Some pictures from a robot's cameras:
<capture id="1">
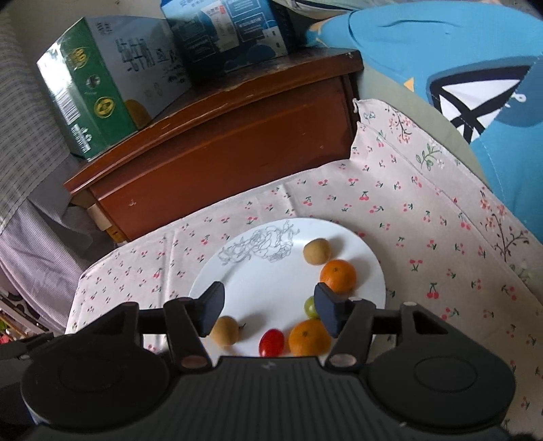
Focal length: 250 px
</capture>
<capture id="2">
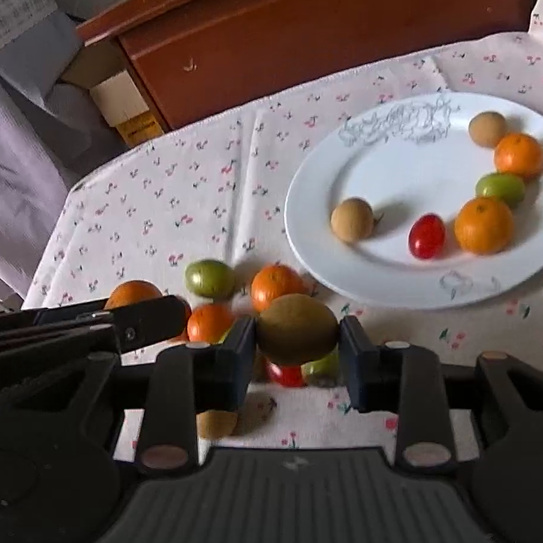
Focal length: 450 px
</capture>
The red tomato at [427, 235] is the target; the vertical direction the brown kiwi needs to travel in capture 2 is up.
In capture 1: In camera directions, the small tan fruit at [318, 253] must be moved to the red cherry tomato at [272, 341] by 5 cm left, 7 cm down and 5 cm back.
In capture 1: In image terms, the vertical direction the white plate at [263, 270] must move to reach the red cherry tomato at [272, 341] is down.
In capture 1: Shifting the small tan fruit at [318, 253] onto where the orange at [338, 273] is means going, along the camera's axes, 1 cm right, 1 cm down and 3 cm back.
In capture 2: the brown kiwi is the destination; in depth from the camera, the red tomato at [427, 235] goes closer
